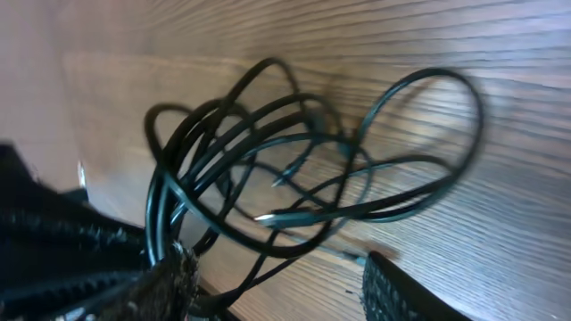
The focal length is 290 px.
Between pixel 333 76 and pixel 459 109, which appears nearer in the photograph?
pixel 459 109

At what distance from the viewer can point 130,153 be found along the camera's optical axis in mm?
570

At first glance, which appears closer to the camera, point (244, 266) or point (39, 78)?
point (244, 266)

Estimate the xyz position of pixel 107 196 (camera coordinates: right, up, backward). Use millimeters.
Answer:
(-451, -96, -738)

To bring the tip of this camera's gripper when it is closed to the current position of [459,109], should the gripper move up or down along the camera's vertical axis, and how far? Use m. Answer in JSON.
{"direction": "up", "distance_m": 0.068}

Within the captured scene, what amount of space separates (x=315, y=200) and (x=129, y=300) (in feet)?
0.736

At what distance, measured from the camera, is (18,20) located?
67.7 cm

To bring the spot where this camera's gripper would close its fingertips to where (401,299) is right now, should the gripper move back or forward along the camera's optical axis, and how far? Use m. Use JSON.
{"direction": "back", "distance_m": 0.024}

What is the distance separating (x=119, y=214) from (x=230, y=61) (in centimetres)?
56.4

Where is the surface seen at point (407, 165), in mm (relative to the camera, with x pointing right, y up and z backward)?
(93, -4, -217)

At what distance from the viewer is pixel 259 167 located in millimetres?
327

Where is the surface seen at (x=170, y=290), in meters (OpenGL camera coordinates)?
(-0.033, -0.039, -0.085)

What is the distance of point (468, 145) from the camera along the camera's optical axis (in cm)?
18.7

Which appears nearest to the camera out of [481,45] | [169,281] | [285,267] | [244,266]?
[169,281]

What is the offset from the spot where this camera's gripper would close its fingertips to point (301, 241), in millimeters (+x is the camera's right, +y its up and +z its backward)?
(20, -52, -213)

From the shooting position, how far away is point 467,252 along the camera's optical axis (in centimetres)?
20.1

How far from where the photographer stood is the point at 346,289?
0.282m

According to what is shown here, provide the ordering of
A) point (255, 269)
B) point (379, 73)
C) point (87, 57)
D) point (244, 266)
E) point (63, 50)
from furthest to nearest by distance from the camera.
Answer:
point (63, 50), point (87, 57), point (244, 266), point (255, 269), point (379, 73)

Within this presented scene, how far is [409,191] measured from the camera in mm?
219

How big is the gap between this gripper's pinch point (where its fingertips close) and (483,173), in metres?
0.160

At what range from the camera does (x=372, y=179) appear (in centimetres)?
23.8

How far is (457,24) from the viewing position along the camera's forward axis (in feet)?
0.583

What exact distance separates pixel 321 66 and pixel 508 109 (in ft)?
0.447

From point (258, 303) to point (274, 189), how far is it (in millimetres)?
176

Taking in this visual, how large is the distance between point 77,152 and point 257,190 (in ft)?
2.482

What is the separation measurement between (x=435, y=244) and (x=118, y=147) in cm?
61.8

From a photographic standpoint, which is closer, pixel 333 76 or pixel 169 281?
pixel 169 281
